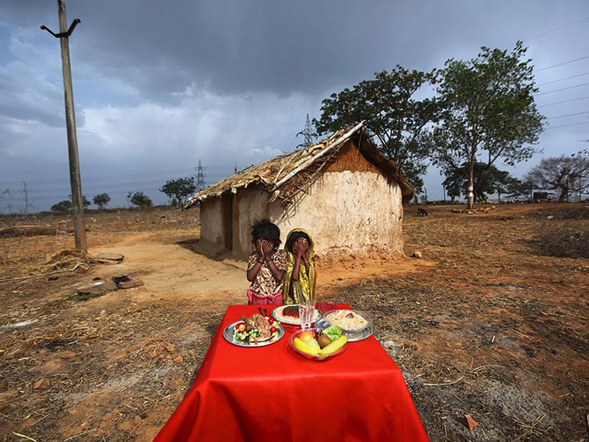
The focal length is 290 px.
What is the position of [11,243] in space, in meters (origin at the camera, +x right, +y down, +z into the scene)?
(-13.06, 1.02, 13.20)

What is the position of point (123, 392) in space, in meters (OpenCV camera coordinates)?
(-1.76, 1.76, 2.97)

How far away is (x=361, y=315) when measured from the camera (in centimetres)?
244

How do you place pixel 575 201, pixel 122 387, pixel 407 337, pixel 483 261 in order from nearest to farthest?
pixel 122 387
pixel 407 337
pixel 483 261
pixel 575 201

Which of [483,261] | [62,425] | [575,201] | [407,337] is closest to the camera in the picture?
[62,425]

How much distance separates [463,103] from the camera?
1967cm

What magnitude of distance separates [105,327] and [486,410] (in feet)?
16.6

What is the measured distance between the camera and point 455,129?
819 inches

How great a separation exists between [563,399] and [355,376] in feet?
8.28

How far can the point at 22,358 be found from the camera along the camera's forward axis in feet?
11.8

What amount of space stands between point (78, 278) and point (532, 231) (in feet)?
55.4

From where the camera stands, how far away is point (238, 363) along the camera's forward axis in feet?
5.95

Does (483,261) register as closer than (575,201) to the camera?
Yes

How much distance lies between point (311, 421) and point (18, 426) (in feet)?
8.83

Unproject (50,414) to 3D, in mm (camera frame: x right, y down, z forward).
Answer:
(-2260, 1787, 2653)

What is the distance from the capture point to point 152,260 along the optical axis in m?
10.2

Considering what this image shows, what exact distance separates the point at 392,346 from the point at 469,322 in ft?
5.22

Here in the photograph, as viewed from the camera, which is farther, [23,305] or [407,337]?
[23,305]

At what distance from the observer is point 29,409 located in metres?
2.71

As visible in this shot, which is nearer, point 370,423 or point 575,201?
point 370,423

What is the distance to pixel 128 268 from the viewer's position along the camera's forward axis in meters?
8.87

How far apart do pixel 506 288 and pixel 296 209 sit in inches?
194

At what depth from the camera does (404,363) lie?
11.2 ft
